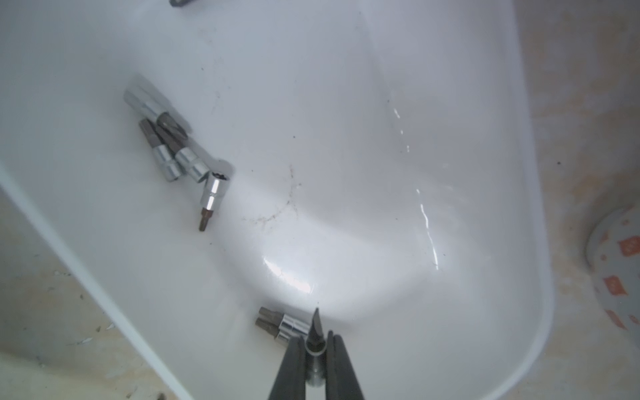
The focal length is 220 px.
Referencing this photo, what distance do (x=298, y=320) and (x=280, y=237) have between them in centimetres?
6.3

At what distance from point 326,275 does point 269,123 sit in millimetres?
101

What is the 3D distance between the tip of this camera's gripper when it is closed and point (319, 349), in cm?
0.8

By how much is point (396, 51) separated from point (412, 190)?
0.08m

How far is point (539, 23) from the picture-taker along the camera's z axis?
0.13 metres

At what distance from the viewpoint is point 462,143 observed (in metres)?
0.14

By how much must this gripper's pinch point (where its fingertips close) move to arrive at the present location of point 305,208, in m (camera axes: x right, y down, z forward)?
(-0.007, -0.052, 0.051)

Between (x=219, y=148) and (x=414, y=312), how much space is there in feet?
0.57

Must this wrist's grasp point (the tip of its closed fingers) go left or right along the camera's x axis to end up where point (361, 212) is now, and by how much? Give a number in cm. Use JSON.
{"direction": "right", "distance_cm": 3.0}

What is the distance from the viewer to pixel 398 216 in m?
0.15

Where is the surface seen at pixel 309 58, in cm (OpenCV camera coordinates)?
(-0.3, -7.9, 12.4)

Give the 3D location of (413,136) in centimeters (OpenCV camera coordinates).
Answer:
(6.0, -4.2, 13.7)

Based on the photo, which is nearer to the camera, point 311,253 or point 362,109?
point 362,109

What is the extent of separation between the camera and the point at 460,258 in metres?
0.16

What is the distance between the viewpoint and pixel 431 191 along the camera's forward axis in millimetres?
146

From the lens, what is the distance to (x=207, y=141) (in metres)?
0.13

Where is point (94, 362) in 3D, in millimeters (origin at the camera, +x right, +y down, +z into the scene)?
(-172, 110, 174)

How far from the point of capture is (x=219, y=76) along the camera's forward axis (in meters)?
0.12

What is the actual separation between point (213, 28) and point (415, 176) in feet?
0.46

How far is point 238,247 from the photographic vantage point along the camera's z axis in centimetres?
15.2

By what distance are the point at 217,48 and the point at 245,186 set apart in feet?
0.23

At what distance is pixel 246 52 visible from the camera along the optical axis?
0.12 m

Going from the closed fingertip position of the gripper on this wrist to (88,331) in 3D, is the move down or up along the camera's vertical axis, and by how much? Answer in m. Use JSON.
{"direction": "down", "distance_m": 0.033}

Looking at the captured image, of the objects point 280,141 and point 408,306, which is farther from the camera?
point 408,306

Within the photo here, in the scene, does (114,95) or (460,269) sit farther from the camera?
(460,269)
